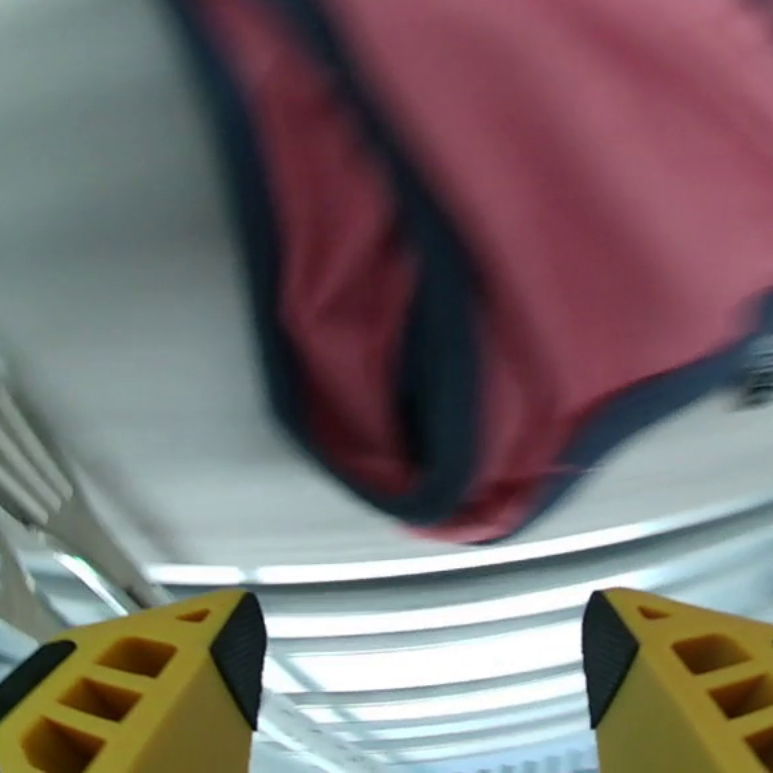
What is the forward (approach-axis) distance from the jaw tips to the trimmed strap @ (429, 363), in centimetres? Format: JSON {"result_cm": 7.8}
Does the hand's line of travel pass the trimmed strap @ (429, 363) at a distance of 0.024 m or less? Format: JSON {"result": true}
